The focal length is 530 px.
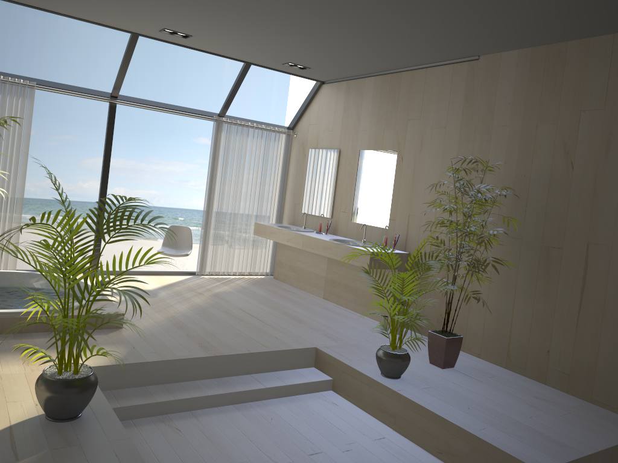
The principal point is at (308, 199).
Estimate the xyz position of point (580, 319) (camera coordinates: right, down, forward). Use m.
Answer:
(2.06, 0.91, 4.04)

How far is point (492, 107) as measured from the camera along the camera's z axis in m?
4.87

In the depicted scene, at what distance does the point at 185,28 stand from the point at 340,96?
224 centimetres

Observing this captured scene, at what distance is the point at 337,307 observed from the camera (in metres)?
6.15

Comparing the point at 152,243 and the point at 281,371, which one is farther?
the point at 152,243

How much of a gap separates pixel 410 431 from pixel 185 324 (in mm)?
2163

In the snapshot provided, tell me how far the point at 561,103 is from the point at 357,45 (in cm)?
193

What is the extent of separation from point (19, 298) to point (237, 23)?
320cm

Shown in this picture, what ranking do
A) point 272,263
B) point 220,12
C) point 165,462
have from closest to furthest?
point 165,462, point 220,12, point 272,263

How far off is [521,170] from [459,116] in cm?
89

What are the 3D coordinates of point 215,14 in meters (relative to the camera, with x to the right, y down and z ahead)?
(-0.83, -1.64, 4.74)

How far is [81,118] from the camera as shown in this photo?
51.3 feet

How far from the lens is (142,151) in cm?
1642

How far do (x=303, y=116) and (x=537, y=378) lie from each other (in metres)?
4.53

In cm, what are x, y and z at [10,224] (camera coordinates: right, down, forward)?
(-319, 27, 570)

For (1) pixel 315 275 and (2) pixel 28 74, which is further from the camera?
(2) pixel 28 74

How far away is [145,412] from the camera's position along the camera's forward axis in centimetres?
343

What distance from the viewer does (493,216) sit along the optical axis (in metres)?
4.76

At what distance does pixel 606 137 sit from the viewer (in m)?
4.00

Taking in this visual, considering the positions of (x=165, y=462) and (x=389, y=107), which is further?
(x=389, y=107)

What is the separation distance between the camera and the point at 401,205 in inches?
225

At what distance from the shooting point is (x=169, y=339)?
4238 mm

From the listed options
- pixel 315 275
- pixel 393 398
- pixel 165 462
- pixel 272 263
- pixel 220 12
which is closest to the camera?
pixel 165 462
